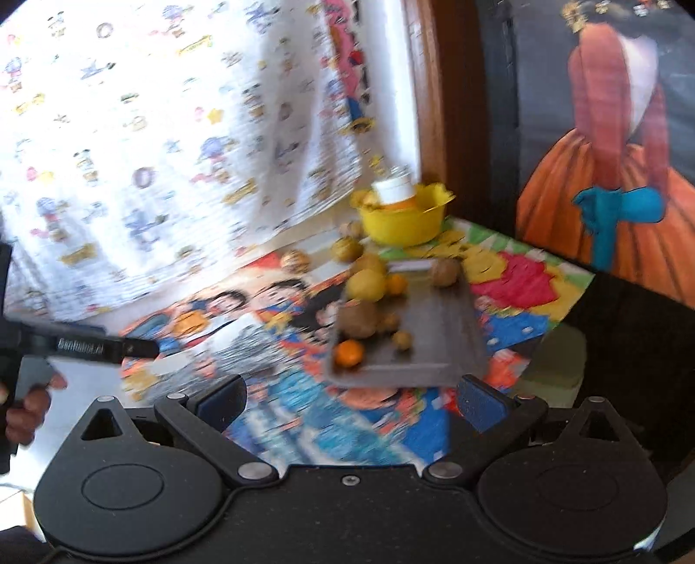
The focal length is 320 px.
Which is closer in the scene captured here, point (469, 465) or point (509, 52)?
point (469, 465)

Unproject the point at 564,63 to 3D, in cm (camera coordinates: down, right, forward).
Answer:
(-56.0, 50.7, 48.9)

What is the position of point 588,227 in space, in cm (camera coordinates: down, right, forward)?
(-18.5, 61.4, 65.9)

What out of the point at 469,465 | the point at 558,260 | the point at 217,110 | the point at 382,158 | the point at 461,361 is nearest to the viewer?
the point at 469,465

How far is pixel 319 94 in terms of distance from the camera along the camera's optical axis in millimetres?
561

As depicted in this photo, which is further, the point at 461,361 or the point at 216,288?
the point at 216,288

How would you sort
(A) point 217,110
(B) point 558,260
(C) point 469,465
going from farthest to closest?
(B) point 558,260 > (A) point 217,110 > (C) point 469,465

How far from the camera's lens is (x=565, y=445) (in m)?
0.06

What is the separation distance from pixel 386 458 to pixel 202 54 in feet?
2.07

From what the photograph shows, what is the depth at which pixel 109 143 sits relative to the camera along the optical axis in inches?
14.11

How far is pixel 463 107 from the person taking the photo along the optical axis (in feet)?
2.17

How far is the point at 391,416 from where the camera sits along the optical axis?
0.34 meters

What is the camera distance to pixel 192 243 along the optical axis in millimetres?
502

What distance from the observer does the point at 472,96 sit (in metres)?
0.67

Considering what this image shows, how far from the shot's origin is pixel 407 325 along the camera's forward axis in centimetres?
46.2

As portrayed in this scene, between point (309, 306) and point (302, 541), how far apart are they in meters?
0.50

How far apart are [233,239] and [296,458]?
40.5 cm

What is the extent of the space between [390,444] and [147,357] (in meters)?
0.24

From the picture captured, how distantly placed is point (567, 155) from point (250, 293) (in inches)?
31.72

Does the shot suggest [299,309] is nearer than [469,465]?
No

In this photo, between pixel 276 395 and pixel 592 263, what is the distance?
0.83m

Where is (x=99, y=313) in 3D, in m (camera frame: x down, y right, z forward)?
(0.026, -0.453, 0.458)

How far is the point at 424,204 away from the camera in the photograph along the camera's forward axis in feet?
2.37
